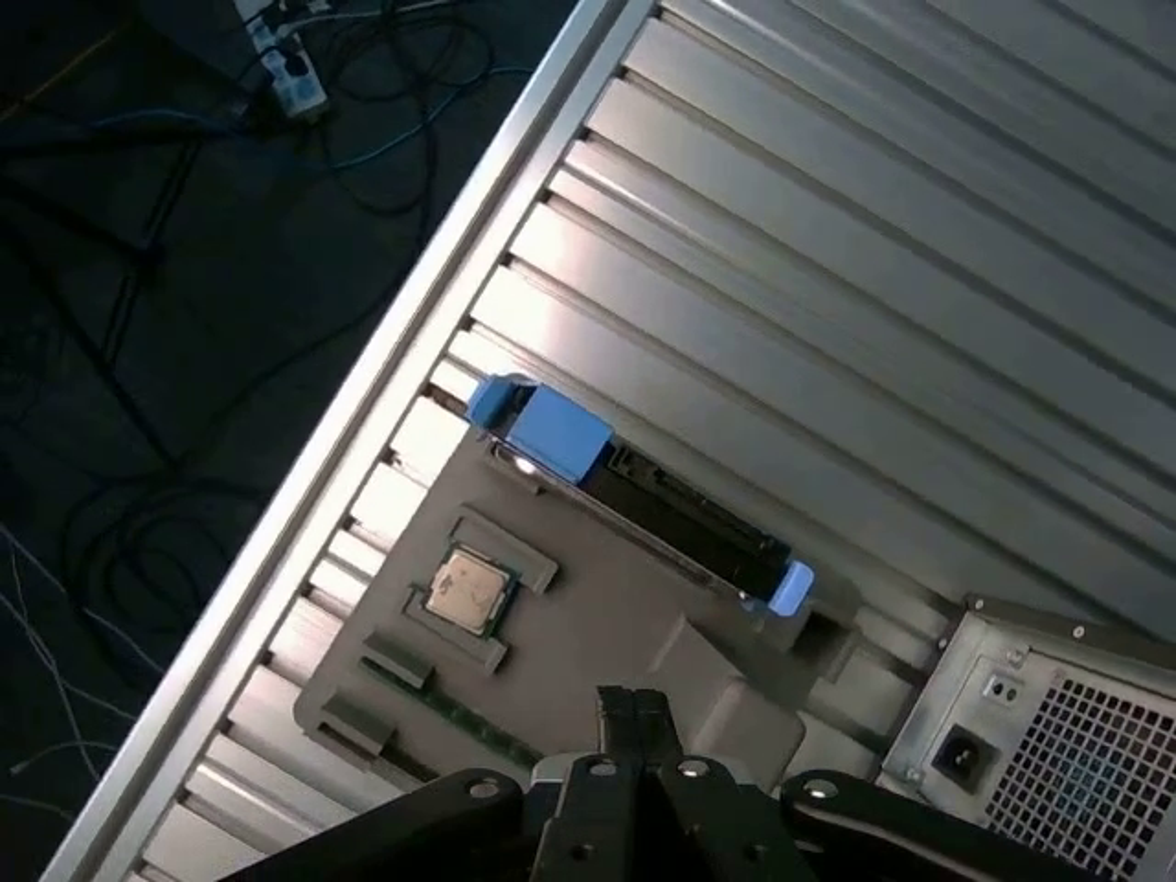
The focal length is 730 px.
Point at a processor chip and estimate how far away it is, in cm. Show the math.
Pixel: (467, 592)
Endpoints: (436, 575), (500, 607)
Size in the image = sqrt((500 - 436)^2 + (607 - 575)^2) = 72 px
True size ≈ 3.5 cm
Depth = focal length * true size / size in the image = 730 * 3.5 / 72 = 35.5 cm
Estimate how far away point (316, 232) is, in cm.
120.2
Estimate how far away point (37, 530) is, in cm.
117.6
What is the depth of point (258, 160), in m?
1.205
